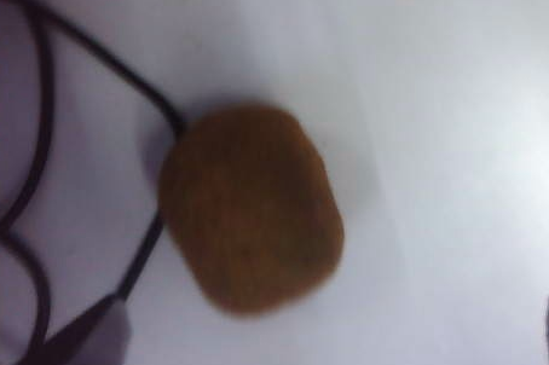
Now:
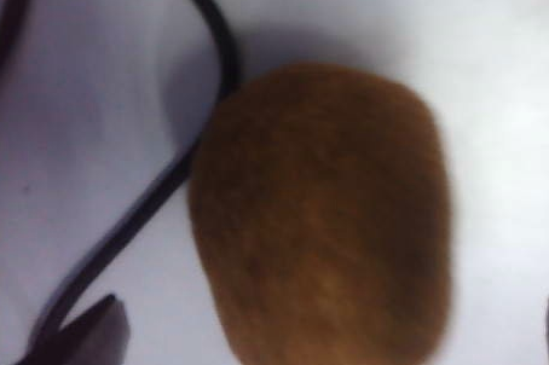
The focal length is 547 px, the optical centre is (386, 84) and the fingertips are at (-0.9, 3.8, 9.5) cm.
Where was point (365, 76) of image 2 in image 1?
[256, 110]
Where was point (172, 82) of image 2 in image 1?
[147, 155]
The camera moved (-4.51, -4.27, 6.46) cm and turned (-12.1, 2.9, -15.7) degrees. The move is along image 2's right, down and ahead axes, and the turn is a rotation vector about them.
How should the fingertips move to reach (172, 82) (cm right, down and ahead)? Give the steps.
Match in image 1: (147, 155)
Lens distortion: small
Without the rotation = (147, 155) rotated by (12.1, -2.9, 15.7) degrees = (117, -33)
Shift in y = -33 − 82 = -115 px
Pixels from centre = -33 − 84 = -117 px
Depth = (focal length × move down − pixels from centre × move ahead) ÷ shift = (547 × (-4.27) − (-117) × 6.46) ÷ (-115) = (-2335.69 − (-755.82)) ÷ (-115) = -1579.87 ÷ (-115) = 13.7 cm
Right of the camera = (x − centre x) × depth ÷ focal length = (172 − 386) × 13.7 ÷ 547 = -5.4 cm
Down from the camera = (y − centre y) × depth ÷ focal length = (82 − 84) × 13.7 ÷ 547 = -0.1 cm
From the fingertips = (right, down, depth) − fingertips = (-5.4, -0.1, 13.7) − (-0.9, 3.8, 9.5) = (-4.5, -3.9, 4.2) cm
Would the fingertips close on that exact spot? no
